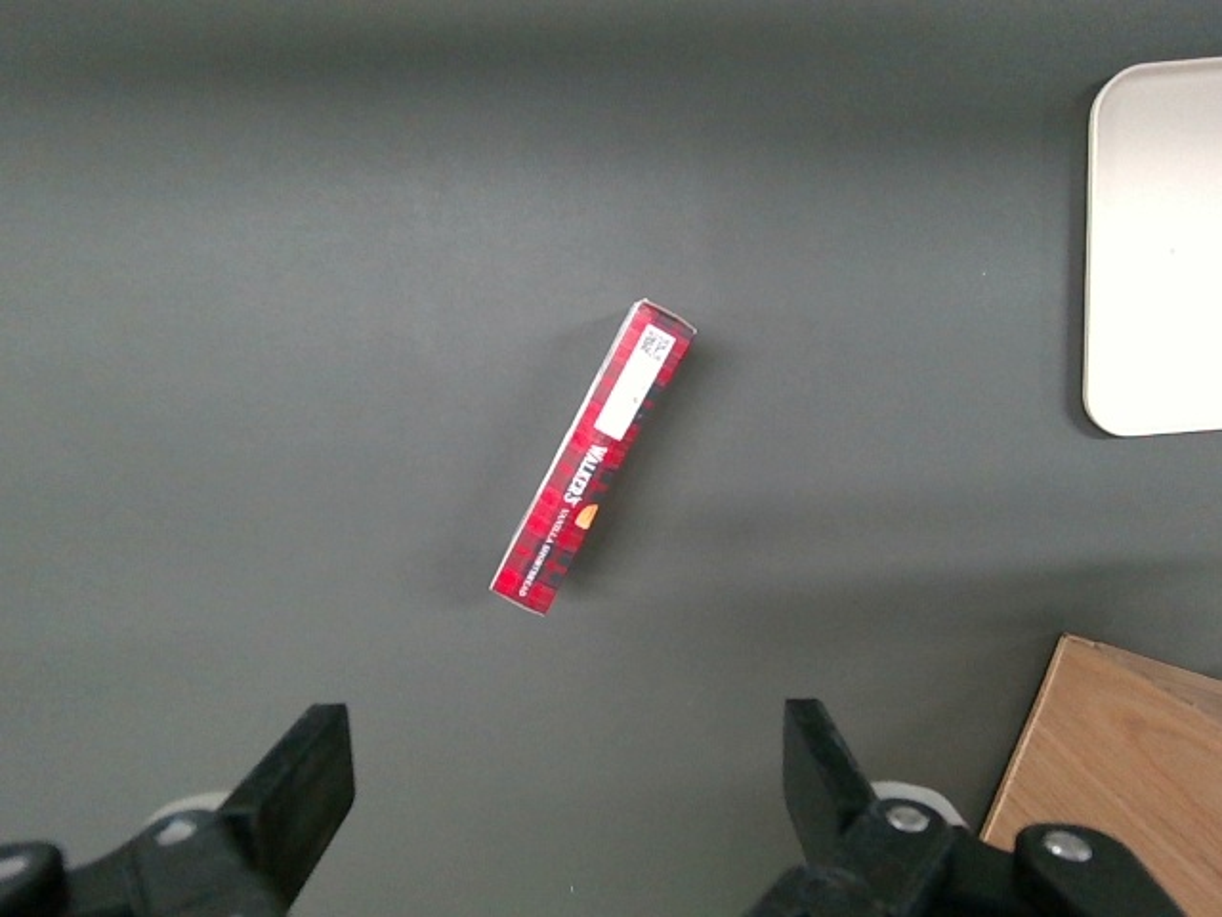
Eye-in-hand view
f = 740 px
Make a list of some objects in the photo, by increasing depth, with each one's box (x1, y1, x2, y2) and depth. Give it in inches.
1. red plaid box: [491, 300, 695, 615], 17.9 in
2. brown wooden block: [981, 636, 1222, 917], 19.4 in
3. white plastic tray: [1085, 59, 1222, 436], 21.5 in

